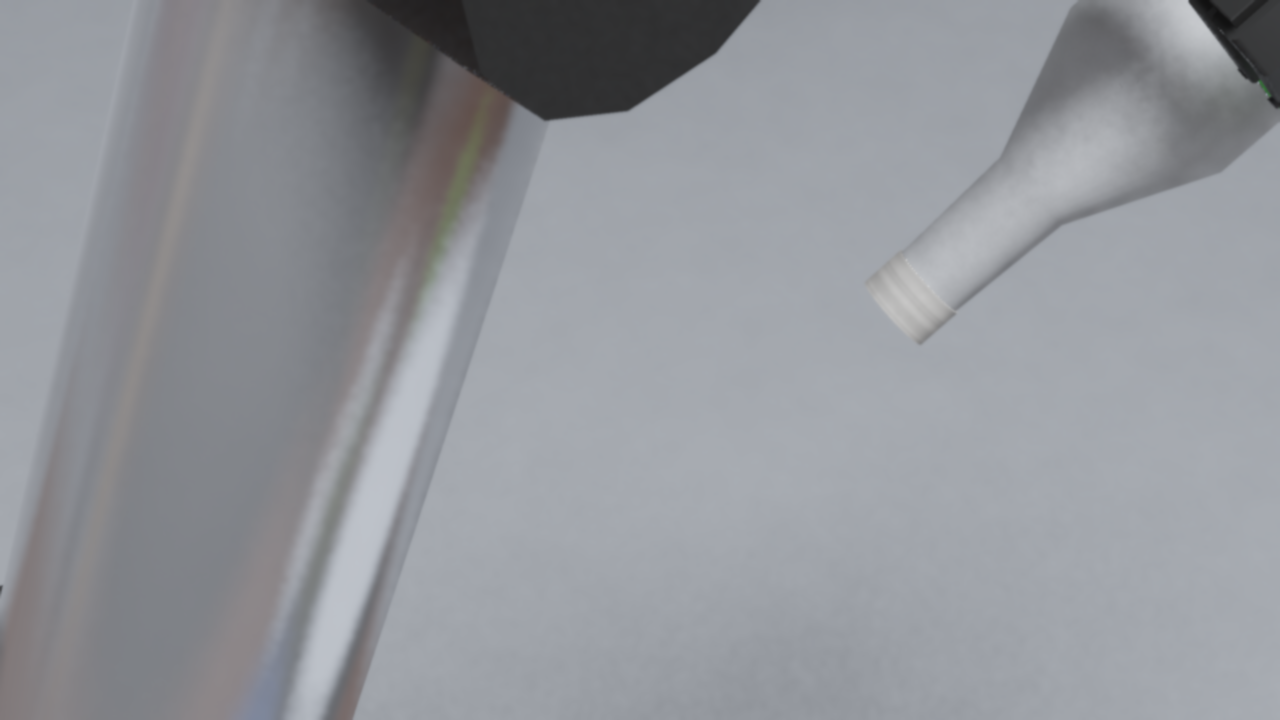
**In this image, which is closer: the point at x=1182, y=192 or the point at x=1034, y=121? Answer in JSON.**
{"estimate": "point at x=1034, y=121"}

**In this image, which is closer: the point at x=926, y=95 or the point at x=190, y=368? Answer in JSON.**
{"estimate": "point at x=190, y=368"}

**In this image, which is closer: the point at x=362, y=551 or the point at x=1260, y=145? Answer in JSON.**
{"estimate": "point at x=362, y=551"}

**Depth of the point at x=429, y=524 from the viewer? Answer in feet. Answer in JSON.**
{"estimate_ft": 6.0}

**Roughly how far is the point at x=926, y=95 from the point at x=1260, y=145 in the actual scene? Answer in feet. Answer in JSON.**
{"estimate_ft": 1.2}

